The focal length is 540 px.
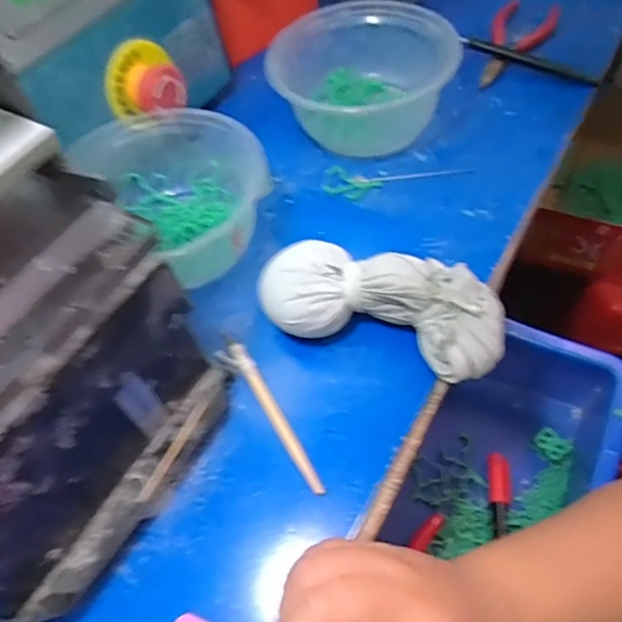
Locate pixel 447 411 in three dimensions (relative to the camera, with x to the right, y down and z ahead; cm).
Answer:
(11.1, 8.1, 42.5)

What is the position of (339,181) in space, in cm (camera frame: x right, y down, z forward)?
(2.2, -9.5, 40.2)

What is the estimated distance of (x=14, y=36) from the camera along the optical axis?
0.319 meters

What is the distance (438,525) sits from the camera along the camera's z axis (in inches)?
15.39

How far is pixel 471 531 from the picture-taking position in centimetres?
38.1

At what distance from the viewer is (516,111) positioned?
428 millimetres

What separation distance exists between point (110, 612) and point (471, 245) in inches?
11.64

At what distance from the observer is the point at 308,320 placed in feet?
1.000

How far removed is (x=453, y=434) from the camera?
42.0cm

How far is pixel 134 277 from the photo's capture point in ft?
0.749

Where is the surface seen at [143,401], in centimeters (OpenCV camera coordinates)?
(-8.1, 4.5, 26.8)

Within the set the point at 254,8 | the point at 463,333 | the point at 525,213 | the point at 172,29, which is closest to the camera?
the point at 463,333

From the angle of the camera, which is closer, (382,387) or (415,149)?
(382,387)

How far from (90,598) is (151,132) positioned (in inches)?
11.40

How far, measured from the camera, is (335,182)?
401 millimetres

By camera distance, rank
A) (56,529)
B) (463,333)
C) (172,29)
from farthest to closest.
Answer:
(172,29) > (463,333) > (56,529)

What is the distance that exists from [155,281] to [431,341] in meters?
0.147

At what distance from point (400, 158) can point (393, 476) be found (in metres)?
0.242

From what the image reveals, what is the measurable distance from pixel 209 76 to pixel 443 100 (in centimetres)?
18.7

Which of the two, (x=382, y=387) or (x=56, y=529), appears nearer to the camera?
(x=56, y=529)

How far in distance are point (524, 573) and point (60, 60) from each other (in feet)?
1.277

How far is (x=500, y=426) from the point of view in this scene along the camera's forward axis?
0.424 m

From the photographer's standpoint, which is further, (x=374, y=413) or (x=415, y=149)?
(x=415, y=149)
